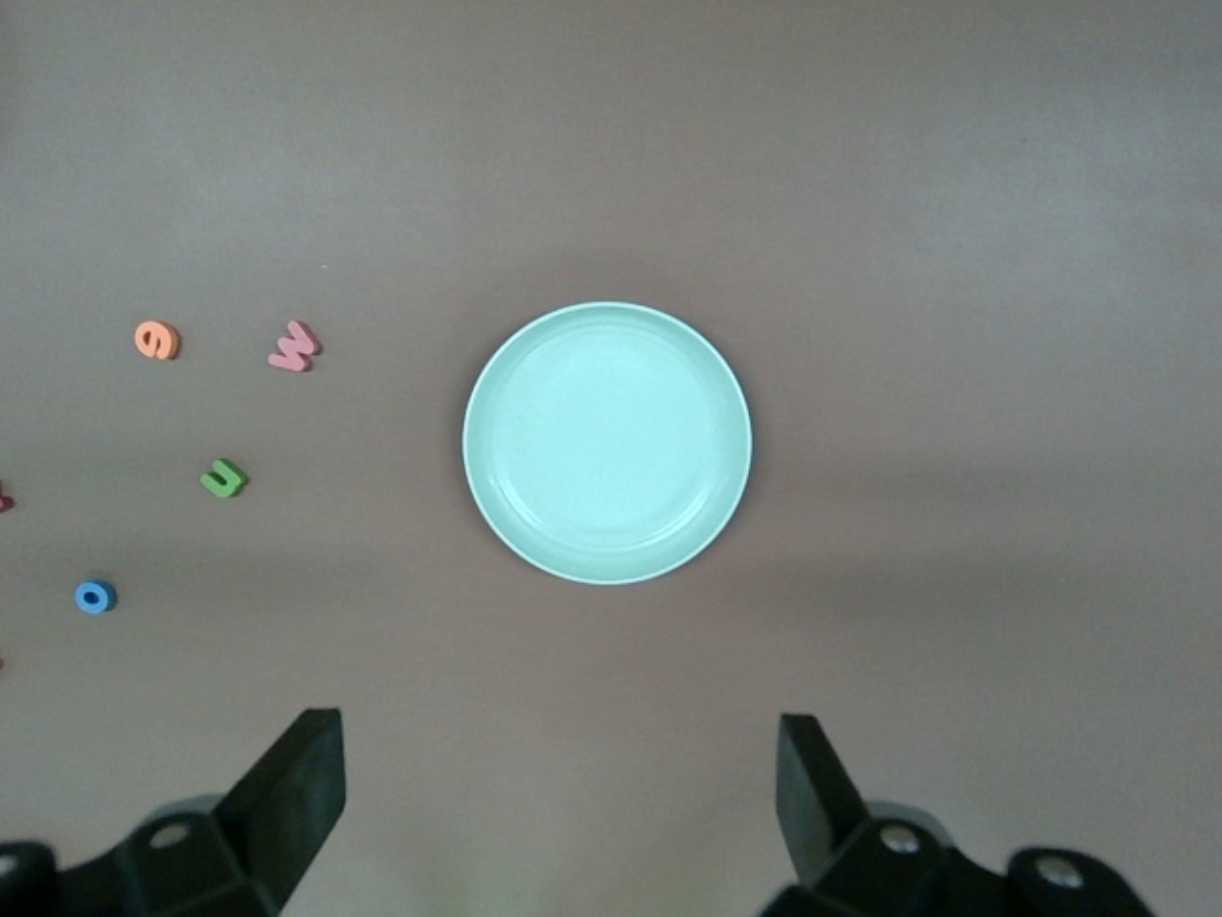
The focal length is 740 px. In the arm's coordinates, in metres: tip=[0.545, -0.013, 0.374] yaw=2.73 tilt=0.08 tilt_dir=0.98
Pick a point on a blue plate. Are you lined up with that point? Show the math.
Blue plate: at (608, 421)
Spot straight below the gripper: (602, 447)
Error right in the picture ~ 0.004 m
Error up in the picture ~ 0.018 m
Picture right, in the arm's axes = (cos(yaw), sin(yaw)) = (cos(2.73), sin(2.73)) = (-0.916, 0.400)
Picture up, in the arm's axes = (-sin(yaw), cos(yaw)) = (-0.400, -0.916)
Move = error right * picture right + error up * picture up = 0.004 * (-0.916, 0.400) + 0.018 * (-0.400, -0.916) = (-0.011, -0.015) m
Target = tip + move = (0.545, -0.013) + (-0.011, -0.015) = (0.534, -0.028) m
Length of the move = sqrt((-0.011)**2 + (-0.015)**2) = 0.019 m
Lined up (within 0.02 m)? 0.019 < 0.02, so yes
